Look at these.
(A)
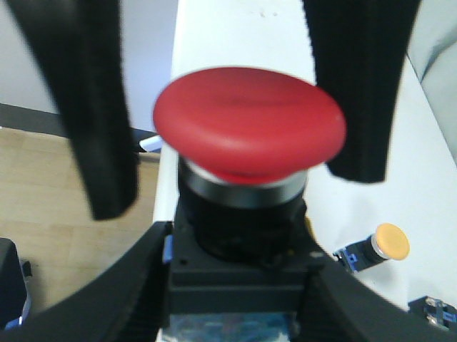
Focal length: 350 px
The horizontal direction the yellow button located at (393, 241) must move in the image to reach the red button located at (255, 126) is left.
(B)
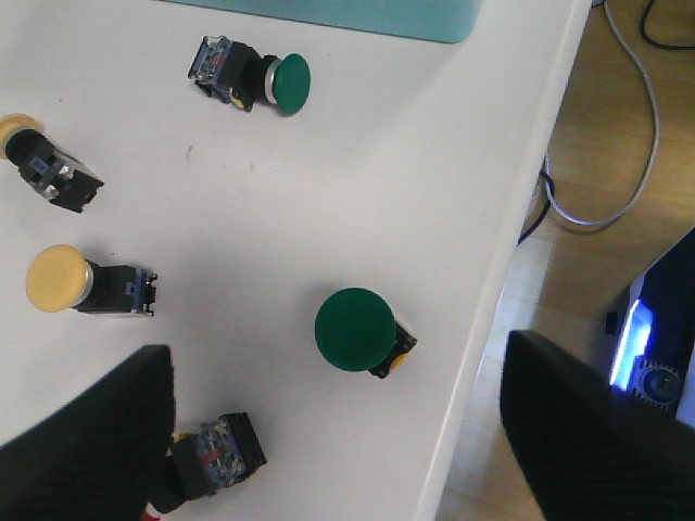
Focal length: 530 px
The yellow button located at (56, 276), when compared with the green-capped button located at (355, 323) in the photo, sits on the left.
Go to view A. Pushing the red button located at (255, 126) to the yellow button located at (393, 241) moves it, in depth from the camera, farther
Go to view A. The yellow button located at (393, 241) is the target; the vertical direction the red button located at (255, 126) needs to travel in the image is down.
